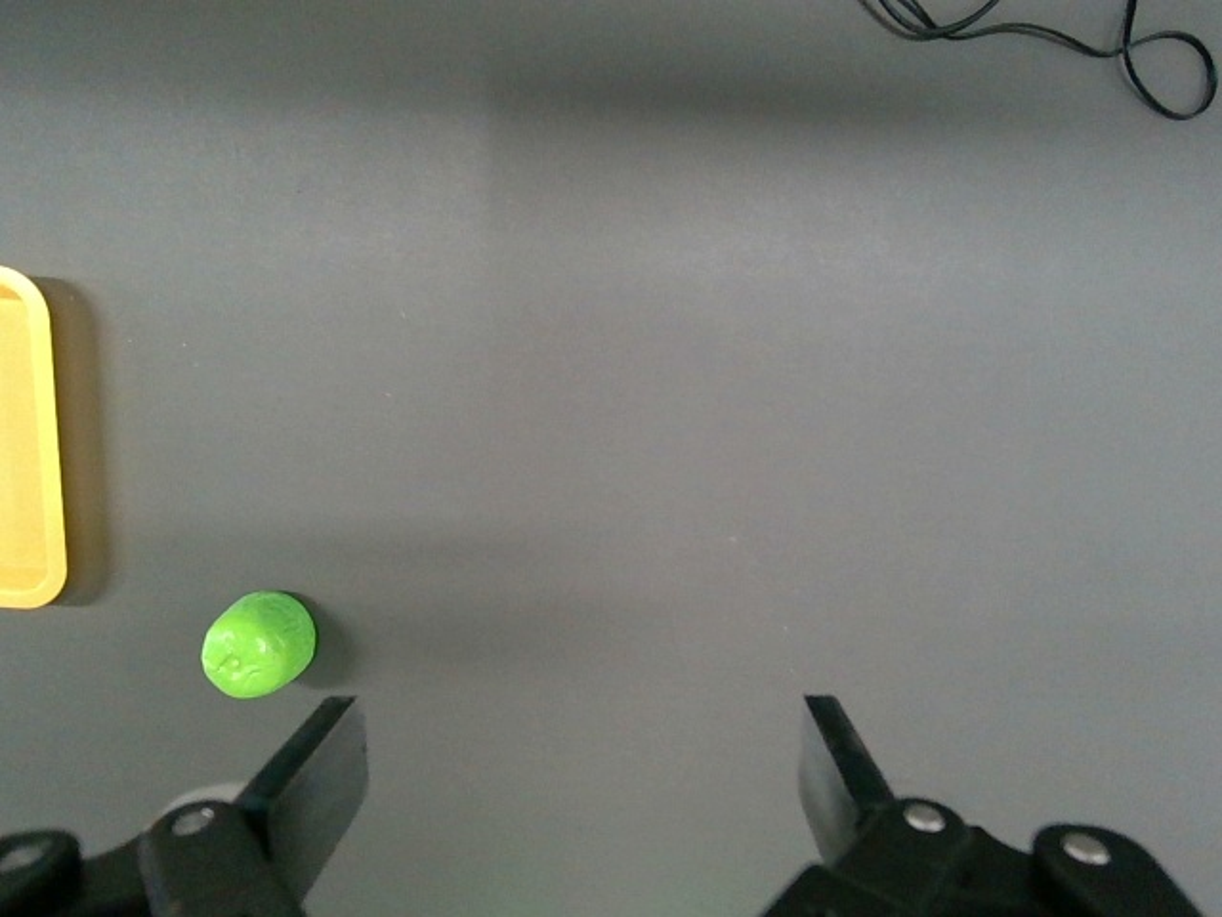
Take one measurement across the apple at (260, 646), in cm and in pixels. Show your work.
Real size ≈ 7.2 cm
Edges: (225, 611), (292, 678)
Size in pixels = √((292 − 225)² + (678 − 611)²) = 95 px
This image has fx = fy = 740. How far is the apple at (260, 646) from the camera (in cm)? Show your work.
Distance = focal length × real size ÷ size in pixels = 740 × 7.2 ÷ 95 = 56.1 cm
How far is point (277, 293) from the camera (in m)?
0.562
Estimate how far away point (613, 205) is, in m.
0.545
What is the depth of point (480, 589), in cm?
59.7
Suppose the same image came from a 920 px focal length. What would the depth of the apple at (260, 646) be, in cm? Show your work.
Distance = focal length × real size ÷ size in pixels = 920 × 7.2 ÷ 95 = 69.7 cm
